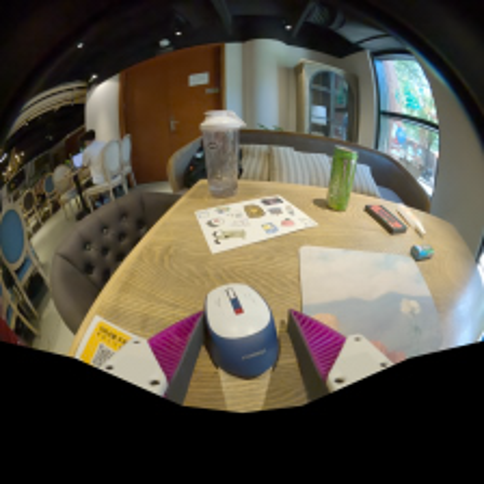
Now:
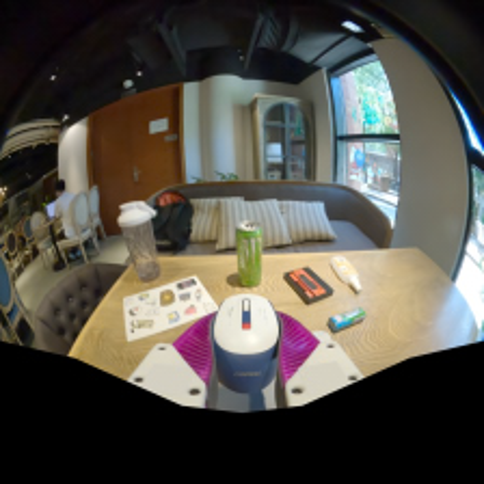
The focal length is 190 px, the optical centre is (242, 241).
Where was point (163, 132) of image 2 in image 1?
[203, 85]
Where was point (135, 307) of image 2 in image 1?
[214, 219]
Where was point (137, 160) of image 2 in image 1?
[174, 111]
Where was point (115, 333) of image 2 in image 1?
[190, 246]
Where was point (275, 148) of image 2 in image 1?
[320, 110]
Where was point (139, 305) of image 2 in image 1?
[219, 217]
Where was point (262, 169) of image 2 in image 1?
[306, 128]
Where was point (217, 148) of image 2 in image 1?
[260, 103]
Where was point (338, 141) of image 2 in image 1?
[381, 115]
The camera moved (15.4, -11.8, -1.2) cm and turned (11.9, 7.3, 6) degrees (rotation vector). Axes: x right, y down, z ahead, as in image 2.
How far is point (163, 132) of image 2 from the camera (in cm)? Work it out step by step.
Match in image 1: (203, 85)
Lens distortion: too large to triangulate
Depth ≈ 260.8 cm
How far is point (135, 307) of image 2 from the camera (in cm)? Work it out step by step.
Match in image 1: (214, 219)
Lens distortion: too large to triangulate
Depth ≈ 38.3 cm
